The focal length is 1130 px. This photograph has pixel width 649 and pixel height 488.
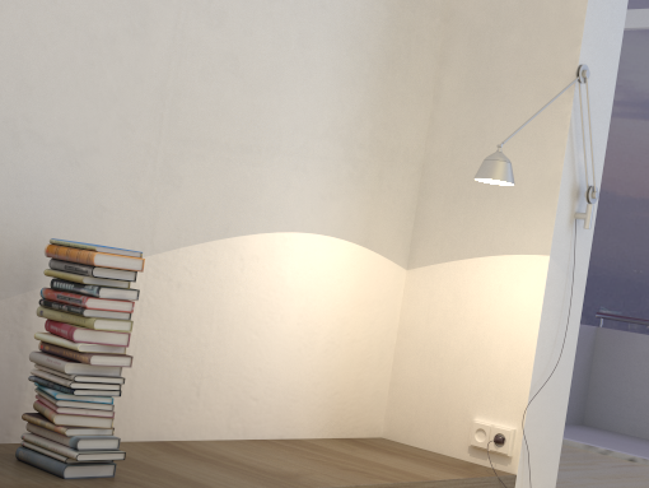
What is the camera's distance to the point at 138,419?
409 cm

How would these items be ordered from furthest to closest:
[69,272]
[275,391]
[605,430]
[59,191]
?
[605,430] → [275,391] → [59,191] → [69,272]

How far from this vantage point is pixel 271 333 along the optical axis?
4.59m

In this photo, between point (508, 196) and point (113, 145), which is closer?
point (113, 145)

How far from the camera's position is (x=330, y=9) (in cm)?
467

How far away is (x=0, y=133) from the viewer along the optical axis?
139 inches

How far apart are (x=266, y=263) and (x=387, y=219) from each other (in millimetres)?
797

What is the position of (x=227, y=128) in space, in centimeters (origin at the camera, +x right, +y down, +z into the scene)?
(-37, -44, 429)

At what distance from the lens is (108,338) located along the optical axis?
3381 mm

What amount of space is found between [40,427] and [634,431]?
5906mm

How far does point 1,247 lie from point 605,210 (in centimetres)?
851

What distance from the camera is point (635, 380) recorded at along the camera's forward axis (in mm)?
8413

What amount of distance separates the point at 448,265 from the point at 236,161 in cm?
126

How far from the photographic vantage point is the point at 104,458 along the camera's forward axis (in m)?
3.34

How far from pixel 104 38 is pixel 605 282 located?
822 centimetres

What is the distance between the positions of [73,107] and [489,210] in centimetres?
205

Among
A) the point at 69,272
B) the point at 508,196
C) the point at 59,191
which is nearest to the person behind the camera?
the point at 69,272

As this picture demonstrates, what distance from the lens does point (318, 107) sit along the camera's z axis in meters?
4.68

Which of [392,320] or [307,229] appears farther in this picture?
[392,320]

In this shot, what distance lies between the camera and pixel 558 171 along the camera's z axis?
483 cm

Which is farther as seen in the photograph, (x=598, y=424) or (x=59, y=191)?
(x=598, y=424)

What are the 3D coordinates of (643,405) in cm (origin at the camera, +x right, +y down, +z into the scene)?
(229, 117, 835)

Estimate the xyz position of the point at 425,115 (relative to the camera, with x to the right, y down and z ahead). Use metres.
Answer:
(0.46, -0.59, 5.25)
